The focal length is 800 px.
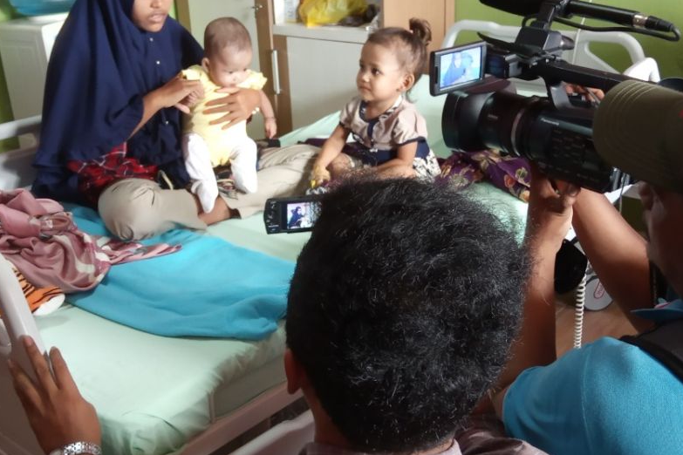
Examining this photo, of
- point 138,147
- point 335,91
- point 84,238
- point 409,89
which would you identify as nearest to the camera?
point 84,238

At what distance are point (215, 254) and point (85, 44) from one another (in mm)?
672

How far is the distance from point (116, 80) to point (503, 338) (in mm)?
1576

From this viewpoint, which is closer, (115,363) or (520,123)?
(520,123)

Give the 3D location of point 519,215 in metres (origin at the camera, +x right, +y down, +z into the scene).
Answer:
(0.44, -0.03, 1.96)

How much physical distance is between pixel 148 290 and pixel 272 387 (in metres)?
0.34

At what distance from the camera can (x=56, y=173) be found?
6.72 feet

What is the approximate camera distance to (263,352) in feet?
4.79

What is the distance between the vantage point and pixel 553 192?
41.1 inches

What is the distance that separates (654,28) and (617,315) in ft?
5.39

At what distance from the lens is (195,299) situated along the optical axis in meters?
1.59

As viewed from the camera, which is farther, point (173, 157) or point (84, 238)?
point (173, 157)

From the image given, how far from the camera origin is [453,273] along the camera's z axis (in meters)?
0.67

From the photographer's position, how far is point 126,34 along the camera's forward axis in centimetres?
206

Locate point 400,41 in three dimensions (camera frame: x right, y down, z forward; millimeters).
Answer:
(165, -517, 2203)

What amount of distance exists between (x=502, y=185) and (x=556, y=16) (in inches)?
41.8

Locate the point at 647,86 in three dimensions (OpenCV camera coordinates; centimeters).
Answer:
(32, -15, 83)

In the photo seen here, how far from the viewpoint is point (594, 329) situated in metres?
2.43

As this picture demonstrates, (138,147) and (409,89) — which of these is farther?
(409,89)

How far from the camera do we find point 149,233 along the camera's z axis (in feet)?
6.29

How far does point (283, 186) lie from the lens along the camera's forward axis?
2241 mm

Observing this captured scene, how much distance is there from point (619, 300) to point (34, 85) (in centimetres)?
243

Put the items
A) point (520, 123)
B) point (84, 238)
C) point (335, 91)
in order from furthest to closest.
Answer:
point (335, 91) > point (84, 238) > point (520, 123)
